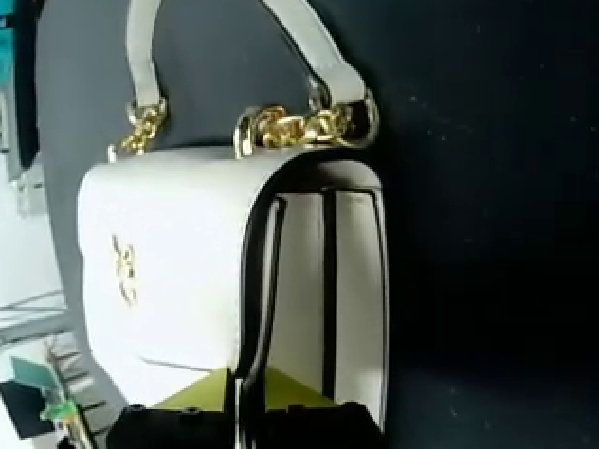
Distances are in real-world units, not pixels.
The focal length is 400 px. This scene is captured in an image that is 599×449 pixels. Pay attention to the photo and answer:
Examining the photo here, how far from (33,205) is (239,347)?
2.97 metres

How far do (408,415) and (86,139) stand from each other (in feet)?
1.29

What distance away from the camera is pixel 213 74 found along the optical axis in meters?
0.18

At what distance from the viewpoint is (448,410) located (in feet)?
0.39

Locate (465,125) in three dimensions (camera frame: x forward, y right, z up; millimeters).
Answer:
(103, 47, 27)

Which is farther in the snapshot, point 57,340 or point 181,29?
point 57,340

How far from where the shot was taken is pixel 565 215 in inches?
3.36

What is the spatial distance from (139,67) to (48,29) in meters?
0.46

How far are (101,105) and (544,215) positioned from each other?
1.155ft

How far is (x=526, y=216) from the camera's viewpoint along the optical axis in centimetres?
9.4

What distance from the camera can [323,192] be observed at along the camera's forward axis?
0.397ft

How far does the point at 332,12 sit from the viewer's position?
0.410ft

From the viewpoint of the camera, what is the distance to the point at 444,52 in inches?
3.99

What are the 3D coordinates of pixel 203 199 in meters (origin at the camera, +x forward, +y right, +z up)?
(0.125, -0.030, 0.008)

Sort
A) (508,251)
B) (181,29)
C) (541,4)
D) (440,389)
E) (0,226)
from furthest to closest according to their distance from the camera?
(0,226), (181,29), (440,389), (508,251), (541,4)

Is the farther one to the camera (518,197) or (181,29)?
(181,29)

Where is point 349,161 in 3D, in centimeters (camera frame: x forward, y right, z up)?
(11.6, 1.5, 1.8)

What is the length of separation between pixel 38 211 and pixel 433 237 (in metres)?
3.02

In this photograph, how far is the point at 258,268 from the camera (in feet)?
0.36

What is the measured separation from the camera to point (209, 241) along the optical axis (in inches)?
4.79

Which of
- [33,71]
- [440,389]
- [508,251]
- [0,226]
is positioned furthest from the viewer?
[0,226]

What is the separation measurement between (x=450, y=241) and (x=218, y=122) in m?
0.12

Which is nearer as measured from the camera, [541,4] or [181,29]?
[541,4]
